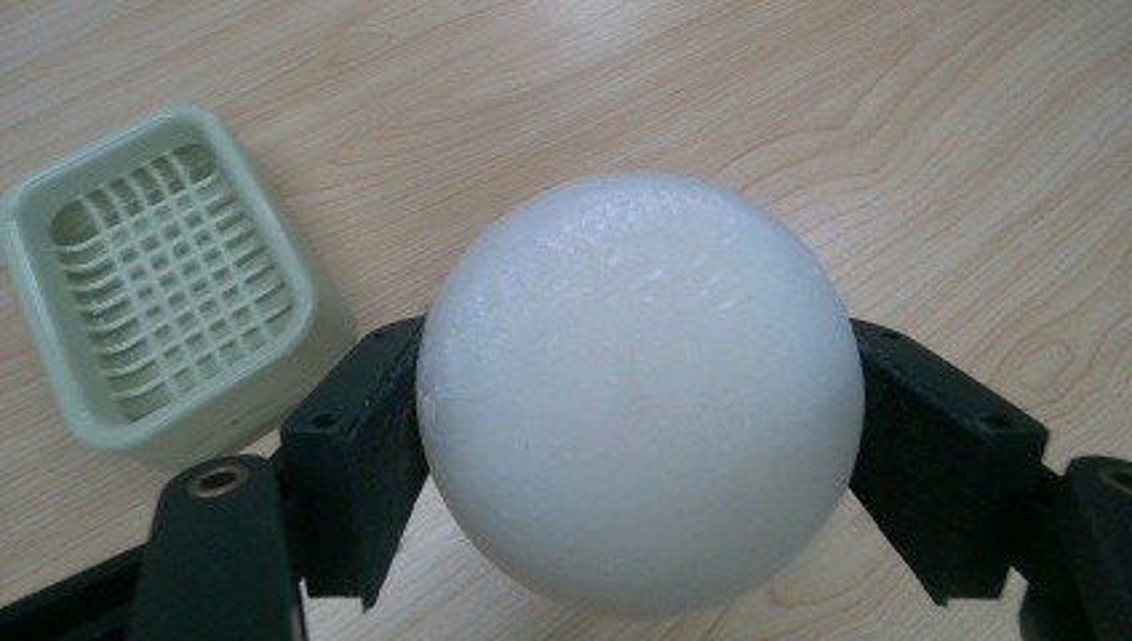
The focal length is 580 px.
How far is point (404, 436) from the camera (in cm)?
8.1
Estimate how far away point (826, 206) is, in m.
0.234
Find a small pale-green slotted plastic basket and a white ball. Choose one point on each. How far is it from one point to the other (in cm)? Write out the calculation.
Small pale-green slotted plastic basket: at (190, 319), depth ≈ 20.4 cm
White ball: at (642, 388), depth ≈ 7.1 cm
Offset across the image ≈ 14.3 cm
Depth offset = 20.4 − 7.1 = 13.3 cm
Distance = √(offset across the image² + depth offset²) = √(14.3² + 13.3²) = 19.5 cm
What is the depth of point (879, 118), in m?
0.249
